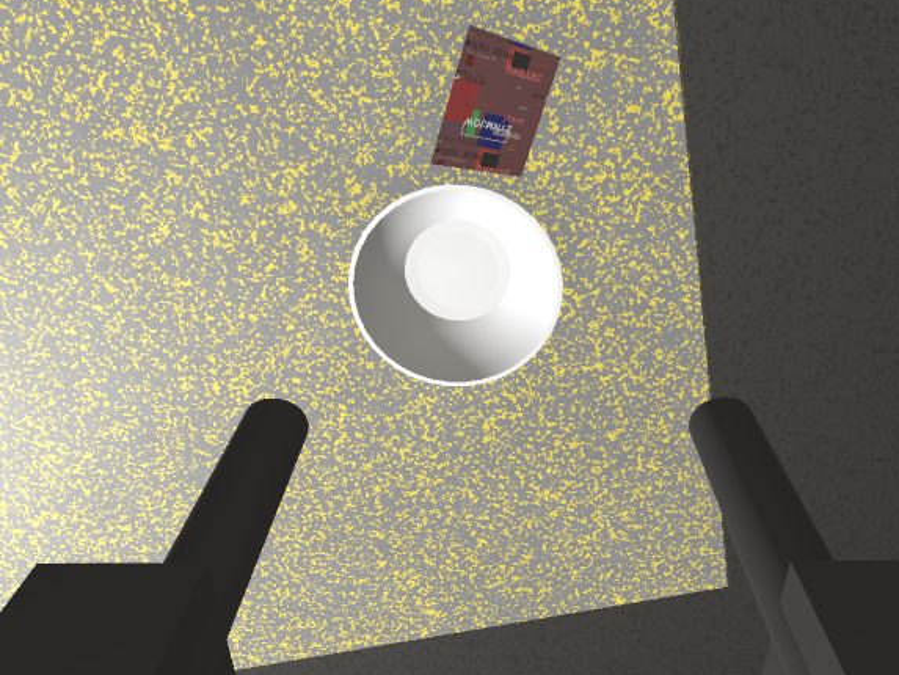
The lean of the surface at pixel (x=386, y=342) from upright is 25°.
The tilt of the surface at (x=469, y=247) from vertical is 90°.
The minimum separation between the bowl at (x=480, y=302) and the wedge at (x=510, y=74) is 0.4 inches.
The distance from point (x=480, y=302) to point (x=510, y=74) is 5.6 inches.
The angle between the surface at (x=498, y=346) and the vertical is 35°.
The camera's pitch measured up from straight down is 24°.
